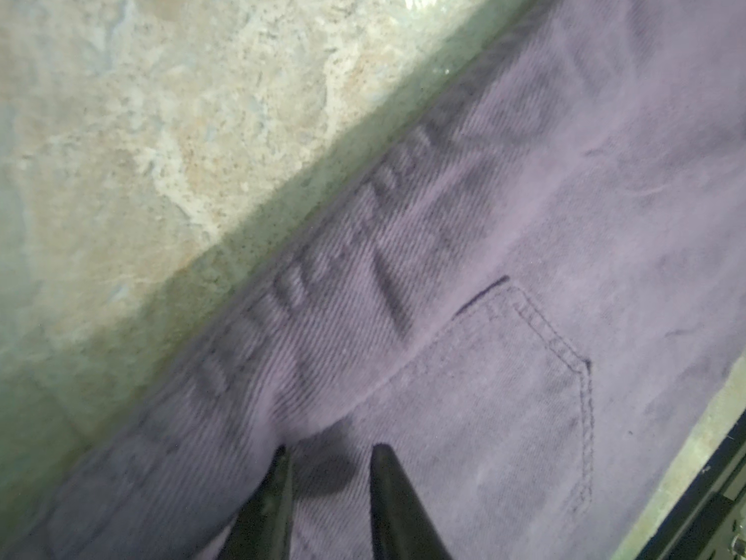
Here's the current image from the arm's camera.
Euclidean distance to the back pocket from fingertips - 0.058 metres.
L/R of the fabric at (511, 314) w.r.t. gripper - Right.
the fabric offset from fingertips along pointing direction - 0.032 metres.
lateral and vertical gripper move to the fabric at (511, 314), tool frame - 0.061 metres to the right; 0.022 metres up.
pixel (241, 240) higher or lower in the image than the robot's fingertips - Higher.
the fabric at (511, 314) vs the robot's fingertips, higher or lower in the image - Higher.
